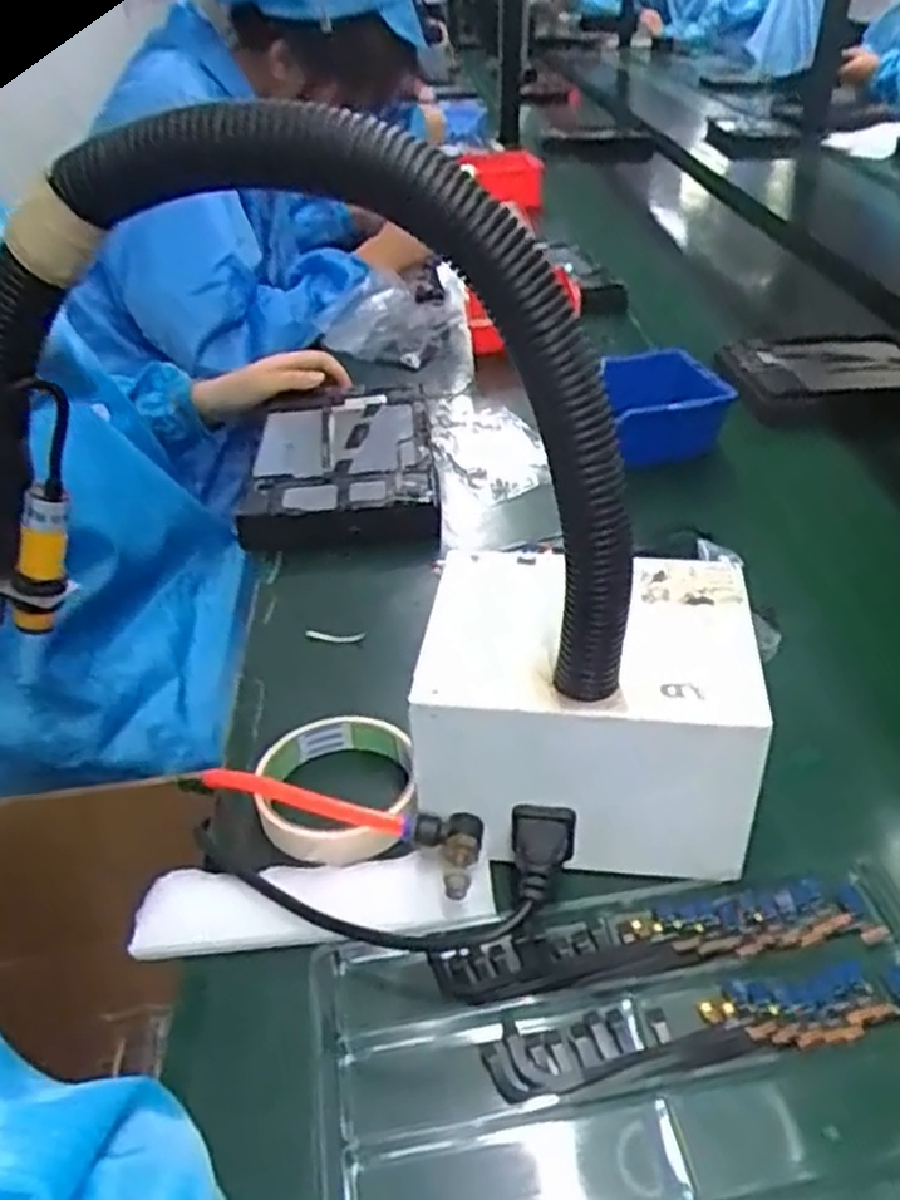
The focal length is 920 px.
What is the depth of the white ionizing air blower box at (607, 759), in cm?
46.1
